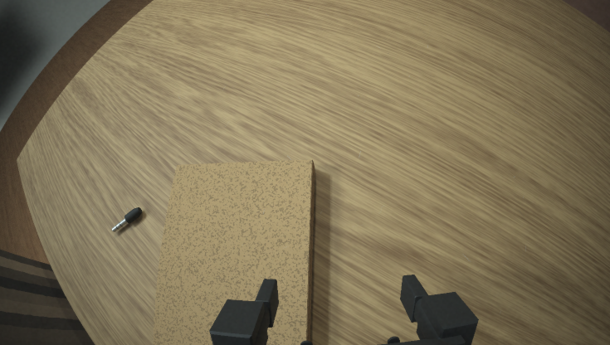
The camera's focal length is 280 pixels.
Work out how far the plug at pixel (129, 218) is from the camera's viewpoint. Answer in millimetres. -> 303 mm
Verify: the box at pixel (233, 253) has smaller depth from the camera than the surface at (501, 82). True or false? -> true
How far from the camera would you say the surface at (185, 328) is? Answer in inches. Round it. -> 9 in
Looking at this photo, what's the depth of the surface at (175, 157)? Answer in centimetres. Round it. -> 34 cm
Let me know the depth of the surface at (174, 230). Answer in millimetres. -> 275 mm
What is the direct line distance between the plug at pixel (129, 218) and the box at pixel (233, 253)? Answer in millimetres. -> 163 mm
